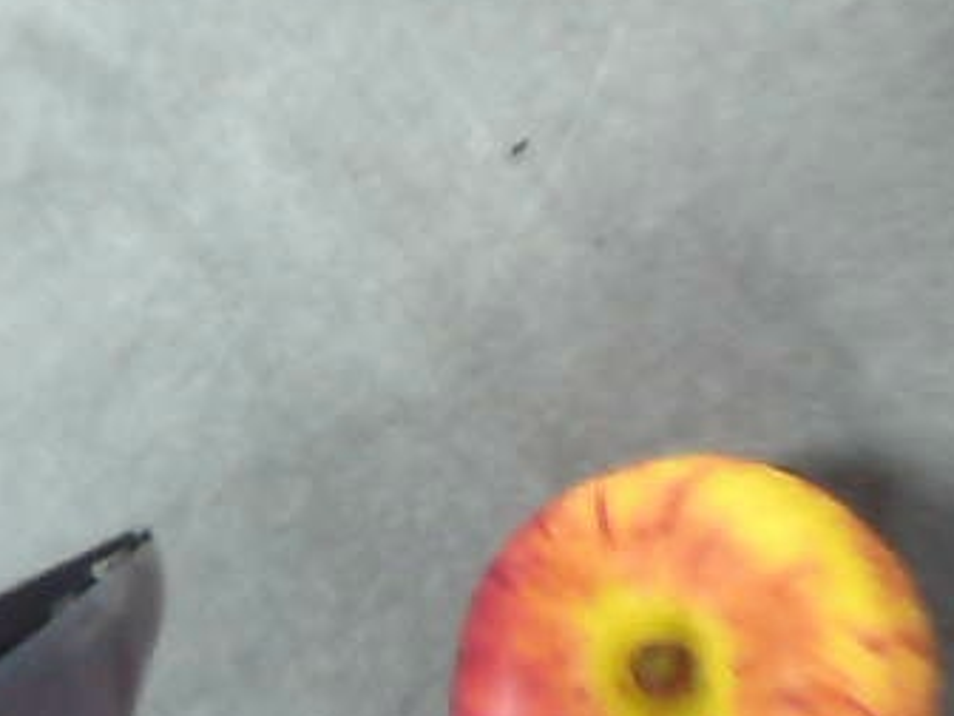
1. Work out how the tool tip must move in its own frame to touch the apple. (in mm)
You'd move 10 mm right, 37 mm down and 28 mm forward.
